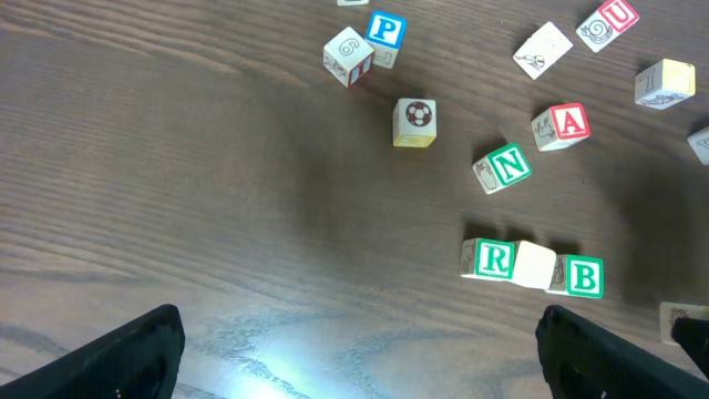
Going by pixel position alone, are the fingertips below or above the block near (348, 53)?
Below.
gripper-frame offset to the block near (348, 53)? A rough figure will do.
1 cm to the left, 5 cm up, 24 cm forward.
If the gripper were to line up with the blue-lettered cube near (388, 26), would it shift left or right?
Right.
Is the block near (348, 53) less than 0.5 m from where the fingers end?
Yes.
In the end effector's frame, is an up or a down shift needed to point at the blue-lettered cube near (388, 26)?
Up.
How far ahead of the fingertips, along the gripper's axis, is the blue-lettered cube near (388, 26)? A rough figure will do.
Approx. 26 cm.
